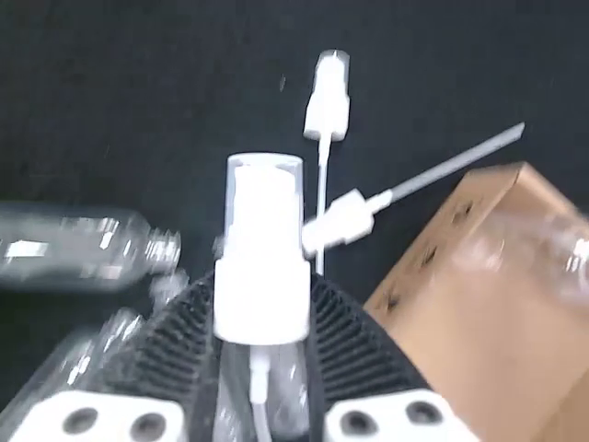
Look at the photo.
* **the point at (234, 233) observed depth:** 11.3cm
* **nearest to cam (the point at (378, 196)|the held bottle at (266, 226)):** The held bottle at (266, 226)
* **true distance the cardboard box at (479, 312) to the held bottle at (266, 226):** 20.4cm
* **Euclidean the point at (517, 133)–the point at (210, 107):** 18.2cm
